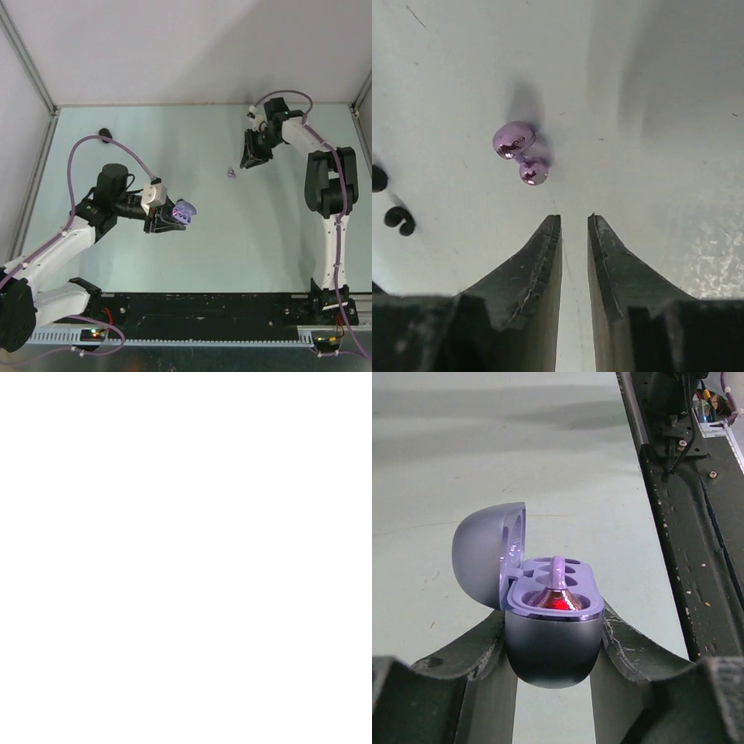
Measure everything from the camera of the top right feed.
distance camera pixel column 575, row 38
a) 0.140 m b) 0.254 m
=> a)
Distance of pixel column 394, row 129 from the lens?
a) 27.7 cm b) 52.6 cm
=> a)
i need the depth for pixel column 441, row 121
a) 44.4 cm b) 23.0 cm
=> b)
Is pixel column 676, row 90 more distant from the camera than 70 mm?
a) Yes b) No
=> a)
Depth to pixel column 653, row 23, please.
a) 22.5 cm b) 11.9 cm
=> b)
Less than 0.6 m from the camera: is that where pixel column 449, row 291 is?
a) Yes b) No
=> a)
